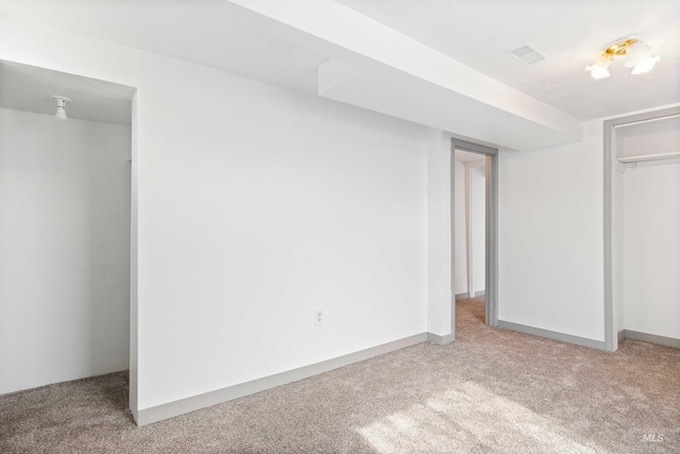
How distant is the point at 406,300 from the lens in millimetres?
3781

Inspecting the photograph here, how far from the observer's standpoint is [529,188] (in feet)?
14.1

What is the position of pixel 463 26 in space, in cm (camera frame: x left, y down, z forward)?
(-66, -107, 202)

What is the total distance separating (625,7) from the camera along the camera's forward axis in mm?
1853

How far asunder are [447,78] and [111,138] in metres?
2.64

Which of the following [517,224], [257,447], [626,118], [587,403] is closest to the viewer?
[257,447]

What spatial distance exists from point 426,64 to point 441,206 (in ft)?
6.04

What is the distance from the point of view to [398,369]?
3150 millimetres

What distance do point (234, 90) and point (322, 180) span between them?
3.11 ft

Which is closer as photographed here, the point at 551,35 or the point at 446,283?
the point at 551,35

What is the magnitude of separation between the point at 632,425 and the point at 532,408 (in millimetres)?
534

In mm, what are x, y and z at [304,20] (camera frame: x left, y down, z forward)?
(159, -921, 1698)

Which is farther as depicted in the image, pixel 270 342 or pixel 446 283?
pixel 446 283

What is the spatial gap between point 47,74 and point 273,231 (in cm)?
159

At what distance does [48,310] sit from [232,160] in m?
1.81

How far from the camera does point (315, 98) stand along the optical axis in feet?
10.1

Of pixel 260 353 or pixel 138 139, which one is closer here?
pixel 138 139

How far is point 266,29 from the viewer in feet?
5.51

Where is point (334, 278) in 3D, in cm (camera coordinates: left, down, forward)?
(5, 43, 320)

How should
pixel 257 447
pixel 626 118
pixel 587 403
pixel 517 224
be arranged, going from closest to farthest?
pixel 257 447
pixel 587 403
pixel 626 118
pixel 517 224

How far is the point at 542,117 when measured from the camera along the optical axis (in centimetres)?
327

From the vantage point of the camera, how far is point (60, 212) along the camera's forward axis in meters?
2.89

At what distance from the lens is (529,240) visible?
4.29m
